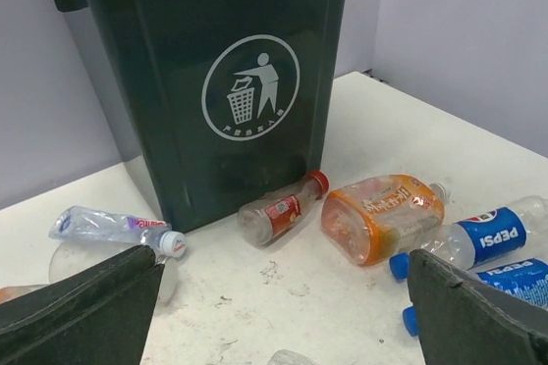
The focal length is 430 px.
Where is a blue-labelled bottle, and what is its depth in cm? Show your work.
Position in the image: (469, 241)
Edges: (482, 214), (497, 257)
Apparent span = √((497 − 482)² + (257 − 214)²) = 46 px
Physical span ≈ 5.6 cm
Depth = focal length × physical span ÷ apparent span = 430 × 5.6 ÷ 46 = 52.3 cm
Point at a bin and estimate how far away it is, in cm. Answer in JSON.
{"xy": [206, 40], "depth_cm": 42.0}
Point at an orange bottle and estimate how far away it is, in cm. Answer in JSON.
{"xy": [382, 209], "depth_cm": 55.3}
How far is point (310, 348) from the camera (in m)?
0.459
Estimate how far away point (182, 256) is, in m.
0.557
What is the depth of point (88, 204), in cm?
63.3
